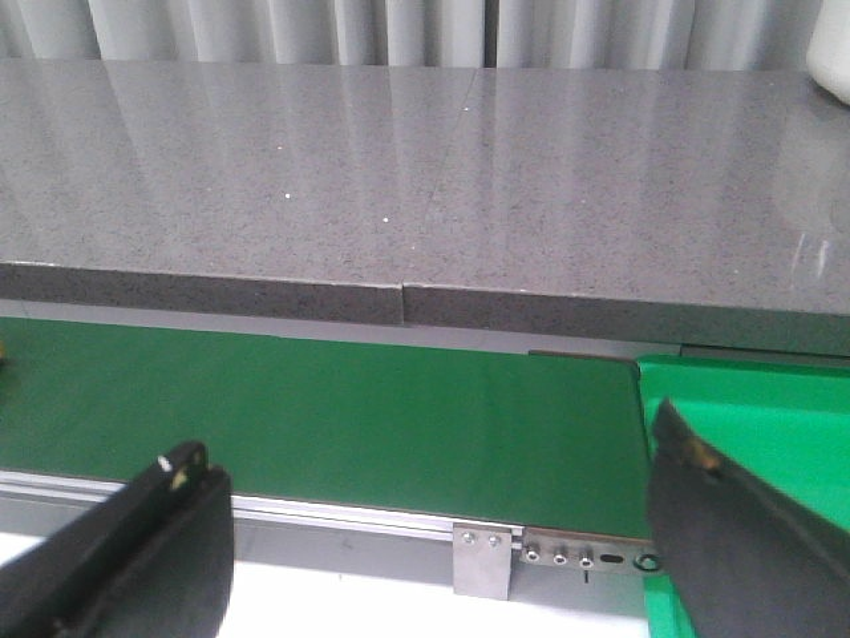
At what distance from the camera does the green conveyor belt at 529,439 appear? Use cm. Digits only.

41.9

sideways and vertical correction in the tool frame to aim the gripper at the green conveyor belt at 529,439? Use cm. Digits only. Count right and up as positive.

[6.4, -15.7]

